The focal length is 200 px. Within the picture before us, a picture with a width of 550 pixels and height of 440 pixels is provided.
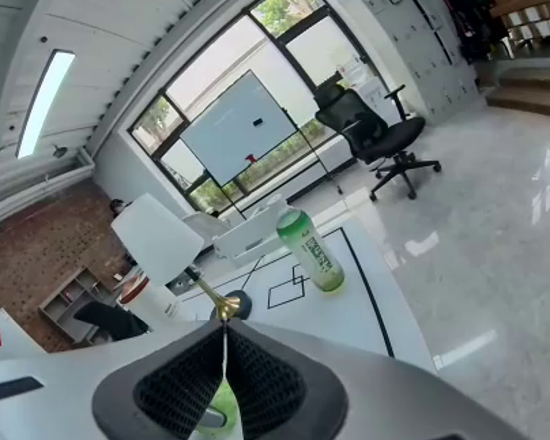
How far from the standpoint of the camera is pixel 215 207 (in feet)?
11.476

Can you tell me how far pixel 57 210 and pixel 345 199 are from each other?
3948mm

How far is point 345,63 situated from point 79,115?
334.2 centimetres

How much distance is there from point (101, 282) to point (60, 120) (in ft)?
7.432

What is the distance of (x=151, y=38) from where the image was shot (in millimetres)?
1726

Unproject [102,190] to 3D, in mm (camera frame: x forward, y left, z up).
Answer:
(2946, 3162, 580)

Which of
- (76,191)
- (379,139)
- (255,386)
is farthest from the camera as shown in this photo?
(76,191)

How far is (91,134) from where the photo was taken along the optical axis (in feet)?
7.663

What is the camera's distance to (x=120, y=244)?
281.9 cm

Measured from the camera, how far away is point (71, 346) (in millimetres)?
1420

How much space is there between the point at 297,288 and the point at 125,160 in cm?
356.9

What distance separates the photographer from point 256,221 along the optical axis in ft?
2.782

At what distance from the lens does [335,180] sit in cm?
269.2

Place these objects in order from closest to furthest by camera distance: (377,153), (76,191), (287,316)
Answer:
(287,316)
(377,153)
(76,191)

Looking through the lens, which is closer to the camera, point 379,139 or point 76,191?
point 379,139

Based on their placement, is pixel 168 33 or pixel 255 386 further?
pixel 168 33

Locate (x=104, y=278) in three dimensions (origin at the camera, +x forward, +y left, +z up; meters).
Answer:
(2.274, 2.445, -0.890)

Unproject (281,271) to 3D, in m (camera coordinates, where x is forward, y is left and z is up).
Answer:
(0.563, -0.019, -0.141)

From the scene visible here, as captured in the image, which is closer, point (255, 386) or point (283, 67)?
point (255, 386)

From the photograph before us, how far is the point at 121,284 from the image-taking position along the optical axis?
228.2cm

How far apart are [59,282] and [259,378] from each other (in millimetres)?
3197

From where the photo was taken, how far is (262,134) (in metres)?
2.313

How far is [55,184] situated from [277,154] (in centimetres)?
335.1
